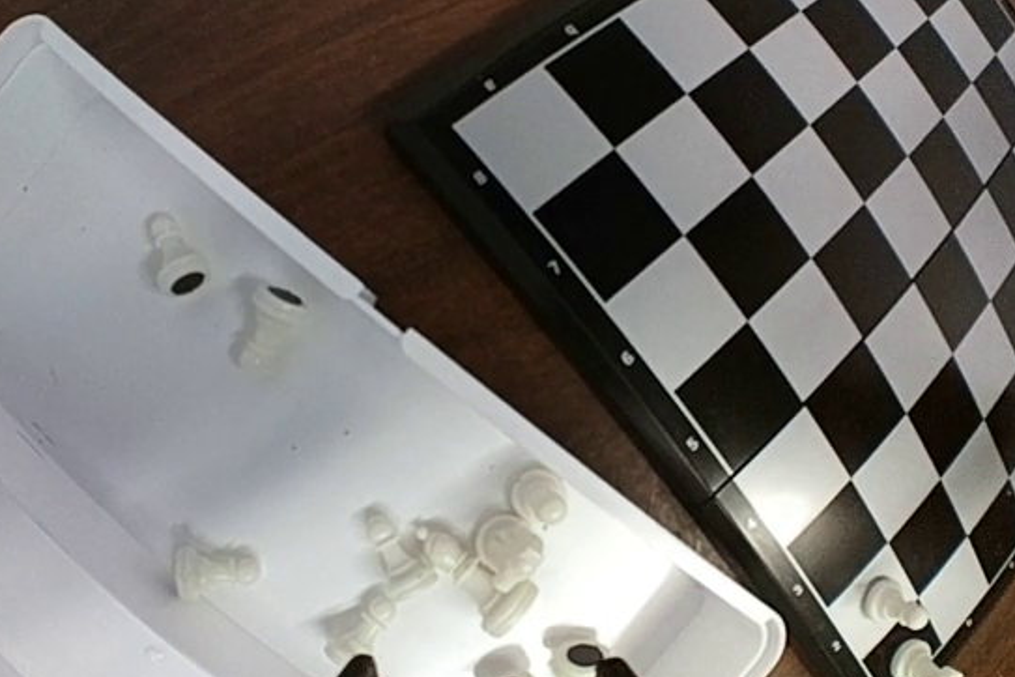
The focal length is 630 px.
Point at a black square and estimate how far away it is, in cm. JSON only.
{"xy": [604, 219], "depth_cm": 16.9}
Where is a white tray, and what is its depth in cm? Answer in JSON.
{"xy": [64, 416], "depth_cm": 16.6}
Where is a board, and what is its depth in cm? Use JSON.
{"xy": [761, 172], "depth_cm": 17.4}
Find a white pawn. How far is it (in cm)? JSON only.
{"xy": [911, 664], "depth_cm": 17.3}
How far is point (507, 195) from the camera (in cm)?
16.6
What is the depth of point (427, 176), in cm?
16.7
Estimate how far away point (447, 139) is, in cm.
16.5
